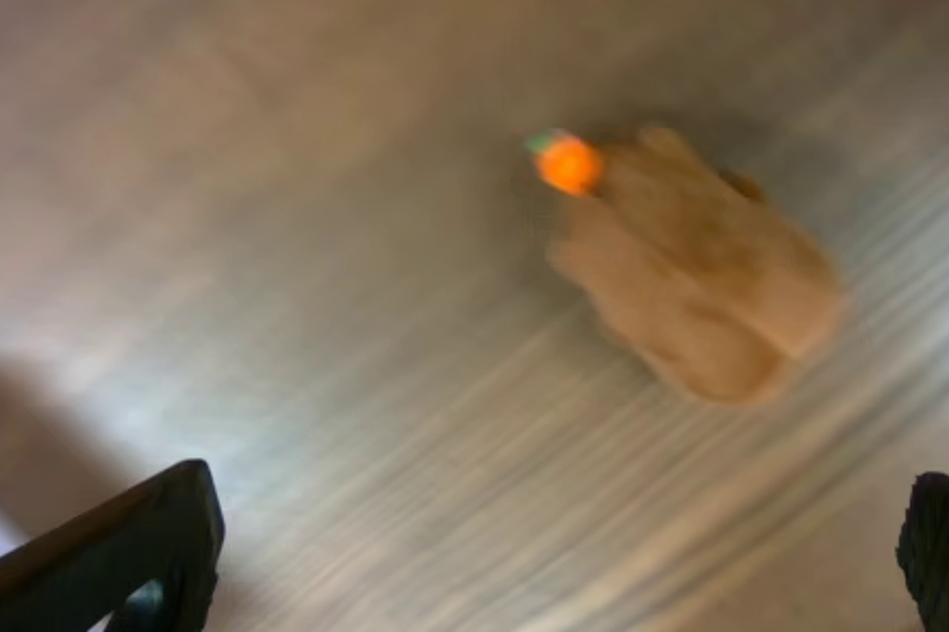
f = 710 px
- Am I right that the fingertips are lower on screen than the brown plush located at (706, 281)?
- Yes.
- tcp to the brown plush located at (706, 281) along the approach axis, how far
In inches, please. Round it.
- Looks like 6 in.
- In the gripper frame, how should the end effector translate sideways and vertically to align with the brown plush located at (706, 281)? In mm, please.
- Move the gripper 48 mm right and 50 mm down.
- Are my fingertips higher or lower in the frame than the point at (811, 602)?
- The fingertips are higher in the frame.
